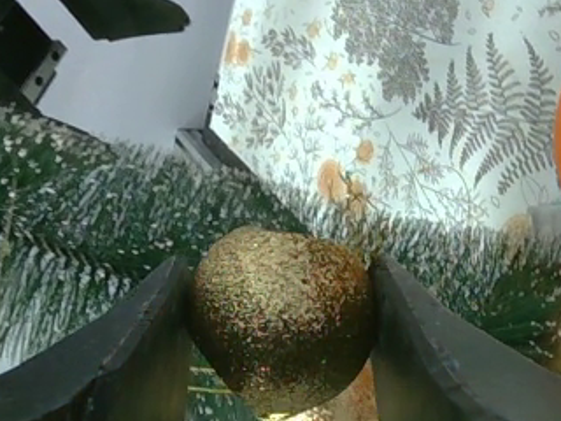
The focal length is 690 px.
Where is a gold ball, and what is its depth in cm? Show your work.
Location: (281, 314)
Edge pixels: (271, 412), (294, 233)
Span in the image = √((294 - 271)² + (412 - 233)²) = 180 px
Actual span ≈ 3.5 cm
Distance = focal length × actual span / span in the image = 690 × 3.5 / 180 = 13.4 cm
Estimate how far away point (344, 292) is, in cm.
13.0
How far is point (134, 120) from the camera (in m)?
0.883
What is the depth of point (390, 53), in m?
0.538
